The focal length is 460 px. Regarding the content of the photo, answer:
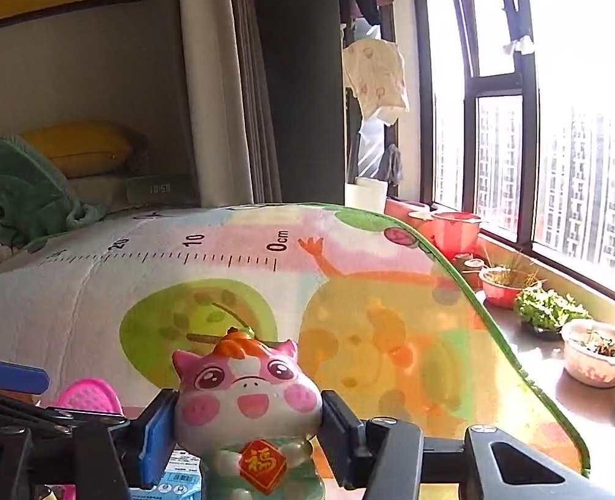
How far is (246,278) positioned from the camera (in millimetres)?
494

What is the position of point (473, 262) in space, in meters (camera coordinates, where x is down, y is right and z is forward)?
(0.056, 0.972, 2.550)

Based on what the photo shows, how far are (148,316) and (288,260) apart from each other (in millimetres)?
167

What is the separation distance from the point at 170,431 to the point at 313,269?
406 mm

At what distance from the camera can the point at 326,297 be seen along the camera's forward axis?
49.2 cm

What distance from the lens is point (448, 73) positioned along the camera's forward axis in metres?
3.15

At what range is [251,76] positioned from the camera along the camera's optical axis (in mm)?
791

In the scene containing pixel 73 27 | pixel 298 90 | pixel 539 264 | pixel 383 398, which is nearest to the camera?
pixel 383 398

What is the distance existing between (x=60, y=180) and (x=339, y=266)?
764 mm

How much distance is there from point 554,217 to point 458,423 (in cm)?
227.2

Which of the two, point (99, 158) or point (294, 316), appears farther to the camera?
point (99, 158)

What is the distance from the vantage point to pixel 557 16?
1.98 metres

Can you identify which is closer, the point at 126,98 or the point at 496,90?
the point at 126,98

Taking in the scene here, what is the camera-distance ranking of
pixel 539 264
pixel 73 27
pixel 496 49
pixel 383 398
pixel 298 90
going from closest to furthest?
pixel 383 398 → pixel 298 90 → pixel 73 27 → pixel 539 264 → pixel 496 49

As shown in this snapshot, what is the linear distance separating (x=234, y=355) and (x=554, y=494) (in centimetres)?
9.2

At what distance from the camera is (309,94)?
983 millimetres

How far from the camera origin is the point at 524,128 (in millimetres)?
2341

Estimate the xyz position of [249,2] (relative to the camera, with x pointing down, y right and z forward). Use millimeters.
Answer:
(-490, -97, 800)

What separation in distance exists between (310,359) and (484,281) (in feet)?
6.67

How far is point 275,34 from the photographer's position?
92.1cm

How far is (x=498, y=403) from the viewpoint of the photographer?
1.442 feet

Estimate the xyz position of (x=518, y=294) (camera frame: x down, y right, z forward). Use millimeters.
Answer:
(197, 1048, 2078)

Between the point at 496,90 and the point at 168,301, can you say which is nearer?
the point at 168,301
